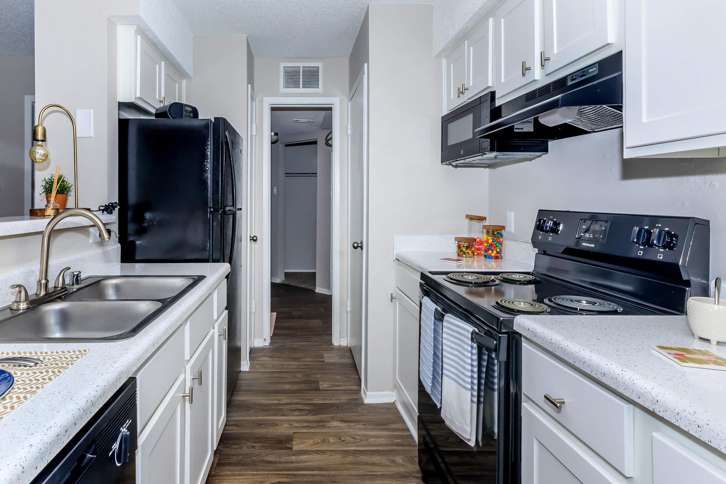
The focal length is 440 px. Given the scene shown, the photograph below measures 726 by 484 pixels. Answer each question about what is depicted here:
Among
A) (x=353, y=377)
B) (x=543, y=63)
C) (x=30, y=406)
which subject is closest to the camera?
(x=30, y=406)

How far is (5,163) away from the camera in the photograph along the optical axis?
11.4ft

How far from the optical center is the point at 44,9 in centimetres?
216

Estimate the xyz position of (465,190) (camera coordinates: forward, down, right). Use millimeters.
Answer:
(2791, -331, 652)

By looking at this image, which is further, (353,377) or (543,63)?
(353,377)

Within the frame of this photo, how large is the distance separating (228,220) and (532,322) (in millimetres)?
1999

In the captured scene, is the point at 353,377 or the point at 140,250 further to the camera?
the point at 353,377

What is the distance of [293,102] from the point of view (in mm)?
3740

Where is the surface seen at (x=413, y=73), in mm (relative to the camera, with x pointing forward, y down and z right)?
(2725, -1051, 311)

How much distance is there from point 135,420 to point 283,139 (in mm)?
6530

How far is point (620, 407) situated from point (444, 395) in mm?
803

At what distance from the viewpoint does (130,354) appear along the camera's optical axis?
89cm

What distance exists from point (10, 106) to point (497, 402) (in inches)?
167

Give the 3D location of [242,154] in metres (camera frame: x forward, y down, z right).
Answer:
(3.16, -0.63, -0.87)

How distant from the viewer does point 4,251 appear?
1415mm

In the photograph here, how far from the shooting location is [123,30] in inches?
91.0

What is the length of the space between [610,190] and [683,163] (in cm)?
33

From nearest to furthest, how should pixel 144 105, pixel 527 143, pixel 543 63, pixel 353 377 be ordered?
pixel 543 63 < pixel 527 143 < pixel 144 105 < pixel 353 377

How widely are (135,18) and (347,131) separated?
1.67 metres

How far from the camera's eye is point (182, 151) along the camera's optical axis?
238 cm

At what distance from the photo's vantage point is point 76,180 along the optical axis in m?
1.86

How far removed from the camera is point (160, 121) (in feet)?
7.77
